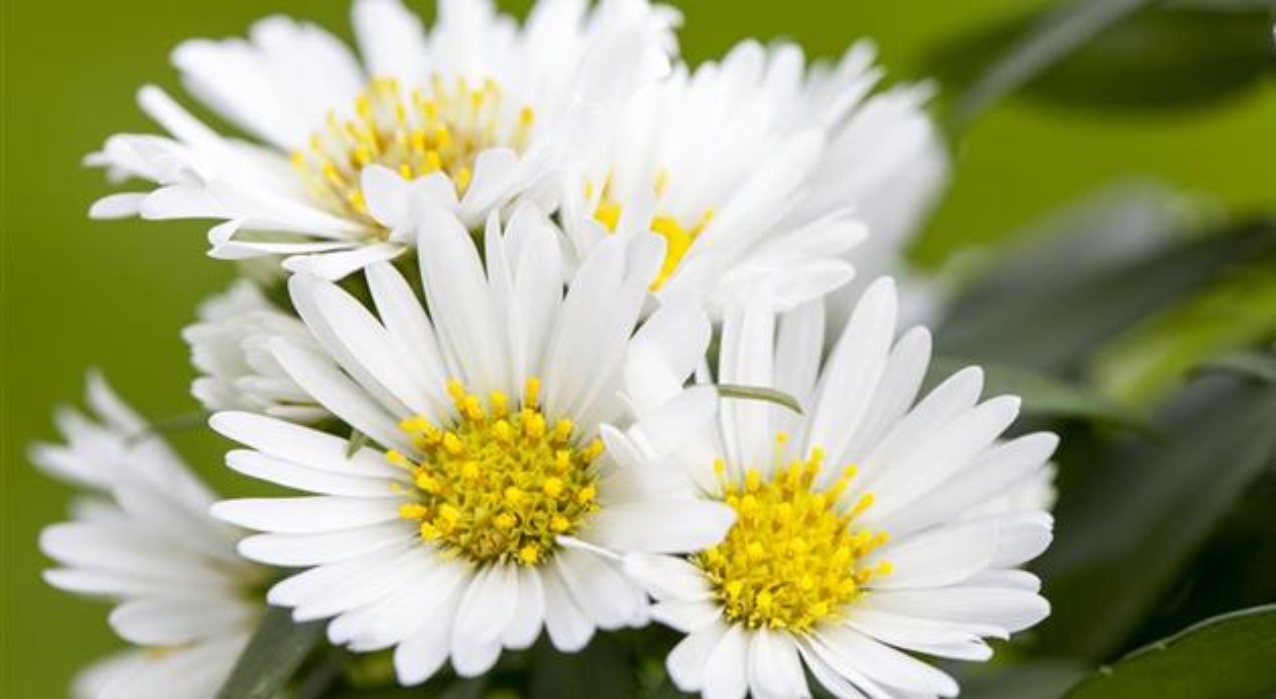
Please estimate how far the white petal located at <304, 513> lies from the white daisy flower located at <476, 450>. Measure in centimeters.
Straight line: 1.2 cm.

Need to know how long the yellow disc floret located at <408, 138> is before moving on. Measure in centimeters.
Approximately 1.5 cm.

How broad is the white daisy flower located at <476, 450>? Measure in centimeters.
The white daisy flower located at <476, 450>: about 2.8 cm.

